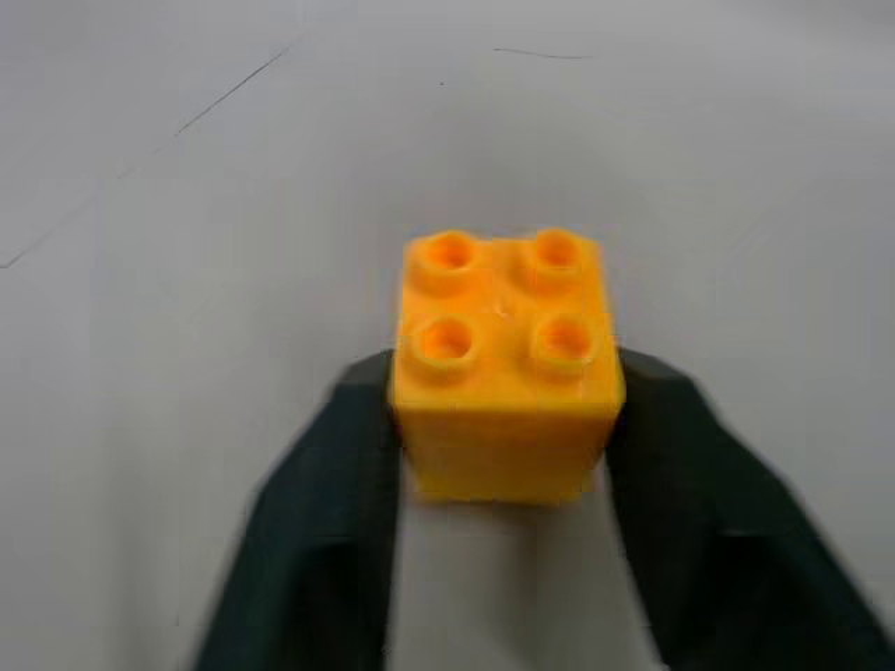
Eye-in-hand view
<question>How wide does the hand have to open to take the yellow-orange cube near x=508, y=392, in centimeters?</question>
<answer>3</answer>
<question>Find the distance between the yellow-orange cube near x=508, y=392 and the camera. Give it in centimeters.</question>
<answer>8</answer>
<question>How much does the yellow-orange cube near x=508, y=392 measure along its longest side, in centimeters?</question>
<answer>5</answer>
